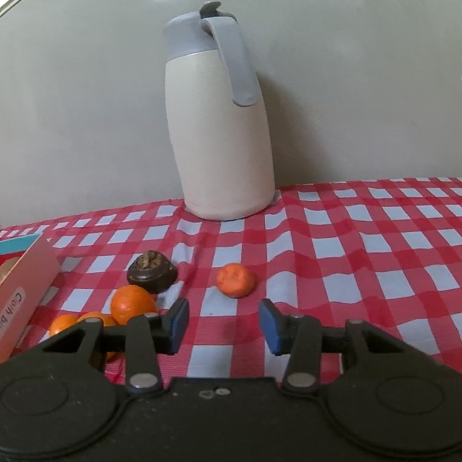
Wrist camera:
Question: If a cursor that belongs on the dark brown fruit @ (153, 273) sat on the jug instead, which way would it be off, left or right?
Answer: Right

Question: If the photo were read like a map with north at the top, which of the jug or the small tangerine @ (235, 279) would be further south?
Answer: The small tangerine

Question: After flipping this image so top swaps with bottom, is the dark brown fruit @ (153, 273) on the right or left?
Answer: Left

